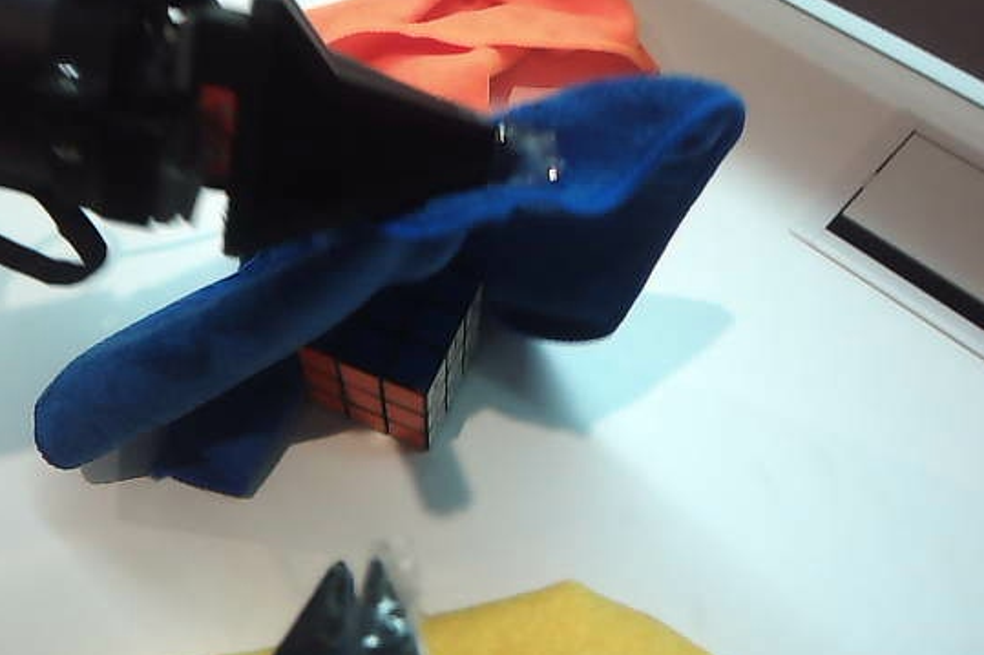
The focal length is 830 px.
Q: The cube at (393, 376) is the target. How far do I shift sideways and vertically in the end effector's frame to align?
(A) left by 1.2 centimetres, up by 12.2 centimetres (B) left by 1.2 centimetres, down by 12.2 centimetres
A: B
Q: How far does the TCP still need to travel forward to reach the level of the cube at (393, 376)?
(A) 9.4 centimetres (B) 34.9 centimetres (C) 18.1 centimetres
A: C
